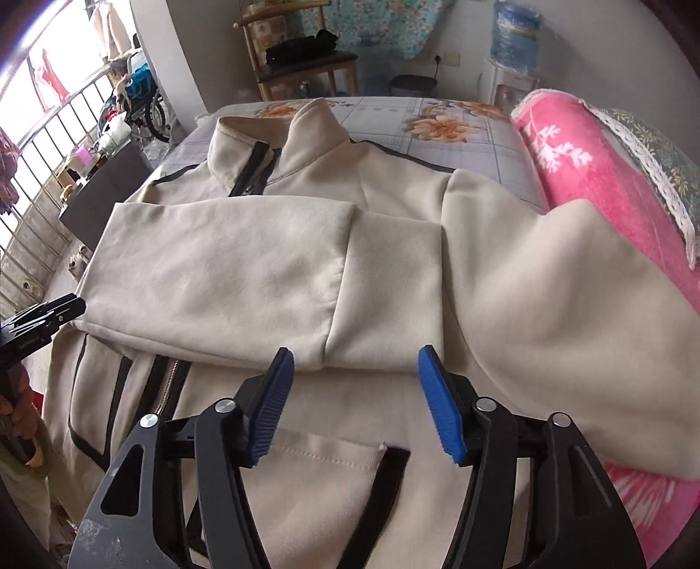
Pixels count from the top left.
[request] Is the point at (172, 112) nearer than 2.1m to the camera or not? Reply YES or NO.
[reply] YES
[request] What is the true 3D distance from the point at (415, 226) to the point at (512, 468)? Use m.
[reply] around 0.159m
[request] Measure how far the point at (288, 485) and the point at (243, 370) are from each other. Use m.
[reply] around 0.077m
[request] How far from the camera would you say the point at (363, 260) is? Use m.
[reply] around 0.161m
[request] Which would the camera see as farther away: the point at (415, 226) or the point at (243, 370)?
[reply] the point at (415, 226)
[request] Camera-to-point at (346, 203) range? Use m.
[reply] around 0.183m
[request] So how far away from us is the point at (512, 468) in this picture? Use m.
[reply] around 0.046m
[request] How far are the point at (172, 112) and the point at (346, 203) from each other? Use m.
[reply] around 1.677m
